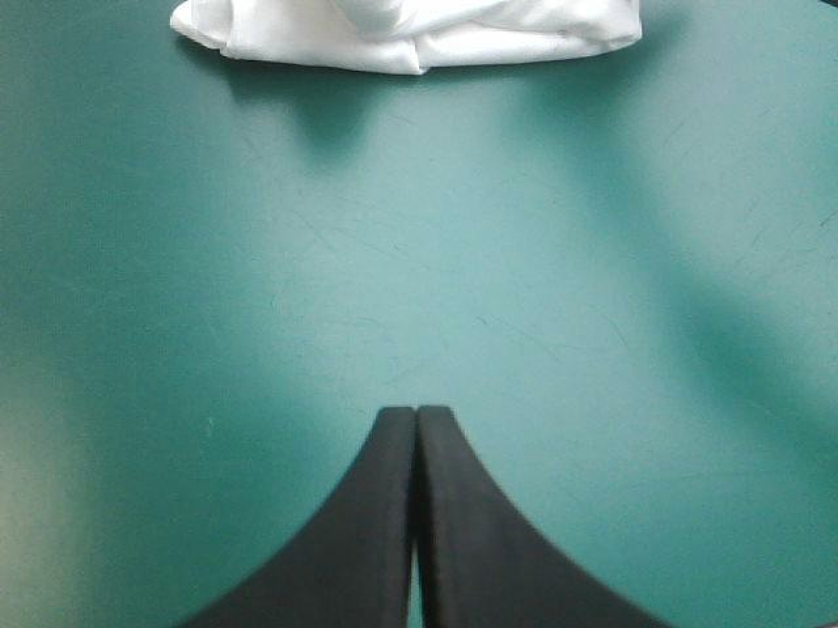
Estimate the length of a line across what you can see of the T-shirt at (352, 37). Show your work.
Physical span ≈ 26.4 cm
Opposite edges: (185, 37), (640, 37)
Span in the image = 640 − 185 = 455 px
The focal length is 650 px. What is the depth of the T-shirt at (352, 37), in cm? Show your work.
Depth = focal length × physical span ÷ span in the image = 650 × 26.4 ÷ 455 = 37.7 cm
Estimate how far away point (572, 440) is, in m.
0.349
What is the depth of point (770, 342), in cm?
38.4
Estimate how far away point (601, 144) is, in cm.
38.9
